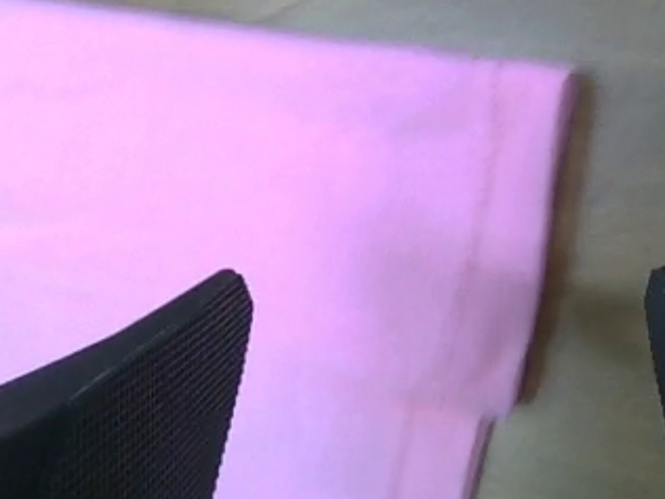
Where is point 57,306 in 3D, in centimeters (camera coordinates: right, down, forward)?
(-8.3, 1.7, 27.4)

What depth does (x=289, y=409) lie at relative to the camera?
23.2cm

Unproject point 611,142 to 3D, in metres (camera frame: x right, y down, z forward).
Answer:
(0.063, -0.024, 0.181)

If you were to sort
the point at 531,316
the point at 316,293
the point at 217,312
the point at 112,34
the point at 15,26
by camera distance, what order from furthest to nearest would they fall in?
the point at 15,26, the point at 112,34, the point at 316,293, the point at 531,316, the point at 217,312

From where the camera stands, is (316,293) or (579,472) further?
(316,293)

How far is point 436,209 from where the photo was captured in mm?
200

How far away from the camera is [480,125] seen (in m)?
0.191

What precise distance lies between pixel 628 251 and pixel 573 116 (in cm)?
3.3

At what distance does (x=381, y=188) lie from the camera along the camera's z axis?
0.683 feet

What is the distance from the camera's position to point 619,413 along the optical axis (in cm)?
18.7

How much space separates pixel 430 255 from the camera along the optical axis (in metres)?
0.203

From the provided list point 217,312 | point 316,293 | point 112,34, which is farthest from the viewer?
point 112,34

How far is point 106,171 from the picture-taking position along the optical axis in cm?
25.7

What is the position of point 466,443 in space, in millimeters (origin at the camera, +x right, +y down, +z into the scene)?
(33, 47, 205)

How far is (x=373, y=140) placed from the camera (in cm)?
20.8

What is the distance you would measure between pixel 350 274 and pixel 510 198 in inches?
1.93

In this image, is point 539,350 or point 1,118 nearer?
point 539,350

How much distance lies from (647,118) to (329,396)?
0.108 metres

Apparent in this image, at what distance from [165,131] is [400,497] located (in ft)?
0.391

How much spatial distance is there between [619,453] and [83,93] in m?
0.182

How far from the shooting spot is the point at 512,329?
193 millimetres

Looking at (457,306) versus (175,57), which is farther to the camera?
(175,57)
